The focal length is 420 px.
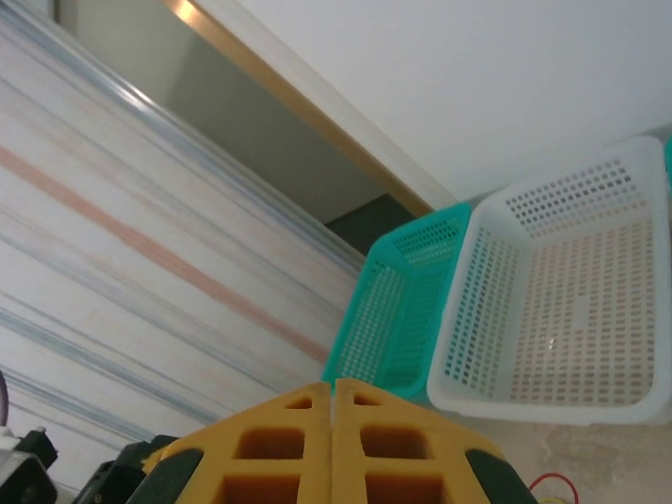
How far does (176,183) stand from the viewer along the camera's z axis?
2.895ft

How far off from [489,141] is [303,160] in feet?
8.567

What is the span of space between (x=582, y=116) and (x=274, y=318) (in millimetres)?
692

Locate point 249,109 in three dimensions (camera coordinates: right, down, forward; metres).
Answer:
(-0.613, -1.010, 2.961)

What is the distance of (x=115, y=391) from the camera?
744 mm

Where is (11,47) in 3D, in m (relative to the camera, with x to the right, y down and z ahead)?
(-0.599, -0.378, 0.764)

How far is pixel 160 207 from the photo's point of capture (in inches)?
33.65

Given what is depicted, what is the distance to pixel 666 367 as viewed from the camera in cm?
34.0

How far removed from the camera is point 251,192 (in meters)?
0.964

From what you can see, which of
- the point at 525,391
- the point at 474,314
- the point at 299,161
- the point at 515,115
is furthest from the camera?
the point at 299,161

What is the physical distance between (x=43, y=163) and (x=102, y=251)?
0.188m

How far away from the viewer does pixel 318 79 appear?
0.755 meters

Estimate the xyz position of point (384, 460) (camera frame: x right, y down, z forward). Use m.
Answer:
(0.007, 0.031, 0.062)

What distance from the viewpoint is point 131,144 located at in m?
0.848

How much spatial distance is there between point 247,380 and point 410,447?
2.821ft

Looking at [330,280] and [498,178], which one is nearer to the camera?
[498,178]

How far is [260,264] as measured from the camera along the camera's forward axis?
0.950 m

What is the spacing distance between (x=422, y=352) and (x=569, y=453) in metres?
0.298

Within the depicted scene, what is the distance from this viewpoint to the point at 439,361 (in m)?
0.551

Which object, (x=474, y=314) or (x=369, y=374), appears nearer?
(x=474, y=314)

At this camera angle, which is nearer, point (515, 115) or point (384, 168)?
point (515, 115)

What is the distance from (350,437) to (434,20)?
2.101 ft

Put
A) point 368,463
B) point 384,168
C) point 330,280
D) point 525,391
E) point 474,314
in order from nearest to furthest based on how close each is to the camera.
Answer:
point 368,463
point 525,391
point 474,314
point 384,168
point 330,280
